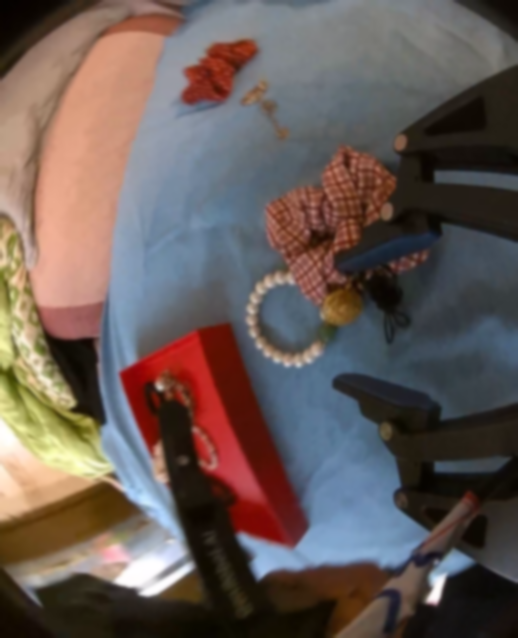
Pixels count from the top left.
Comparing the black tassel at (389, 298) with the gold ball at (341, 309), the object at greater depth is the gold ball.
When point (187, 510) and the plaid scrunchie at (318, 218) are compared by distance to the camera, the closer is point (187, 510).
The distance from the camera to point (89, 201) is 31.2 cm.
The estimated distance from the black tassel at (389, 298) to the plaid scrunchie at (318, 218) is 5.5 cm.
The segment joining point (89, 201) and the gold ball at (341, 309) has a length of 47.3 cm.
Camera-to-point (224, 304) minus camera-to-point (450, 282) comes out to 10.1 cm.
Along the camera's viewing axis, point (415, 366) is 12.5 cm out.
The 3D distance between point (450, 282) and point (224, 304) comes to 17.1 cm.
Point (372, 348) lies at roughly 14.0 cm from the camera.
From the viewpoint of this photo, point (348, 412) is 15.6 cm away.
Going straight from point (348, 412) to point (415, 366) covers 5.7 cm.
